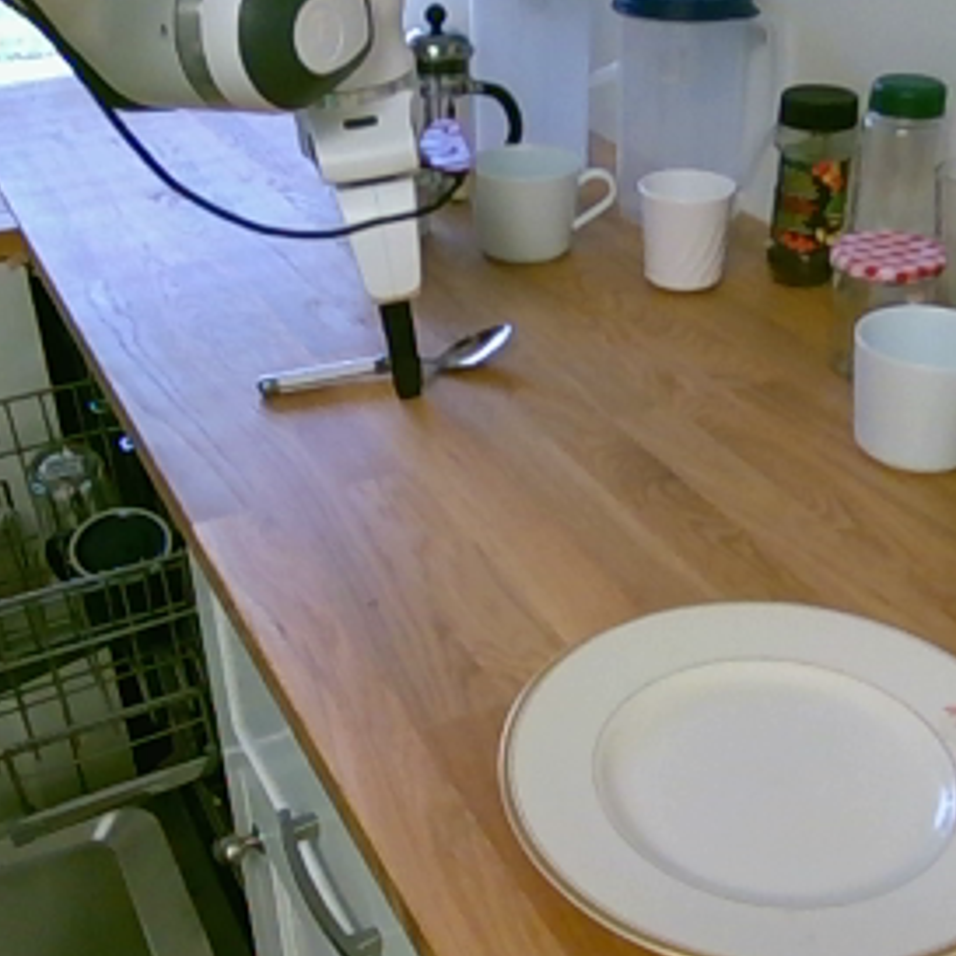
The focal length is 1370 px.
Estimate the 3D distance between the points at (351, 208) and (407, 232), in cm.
3.8
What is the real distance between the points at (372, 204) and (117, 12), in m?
0.183
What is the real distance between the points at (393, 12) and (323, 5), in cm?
8.7
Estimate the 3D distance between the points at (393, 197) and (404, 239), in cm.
2.7
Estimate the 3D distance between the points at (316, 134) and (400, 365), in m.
0.173
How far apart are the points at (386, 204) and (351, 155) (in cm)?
3.6
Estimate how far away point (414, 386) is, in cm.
98.6
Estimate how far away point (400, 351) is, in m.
0.963
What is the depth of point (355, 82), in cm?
86.8
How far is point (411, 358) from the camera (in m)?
0.969
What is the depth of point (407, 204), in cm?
86.6
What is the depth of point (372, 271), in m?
0.880
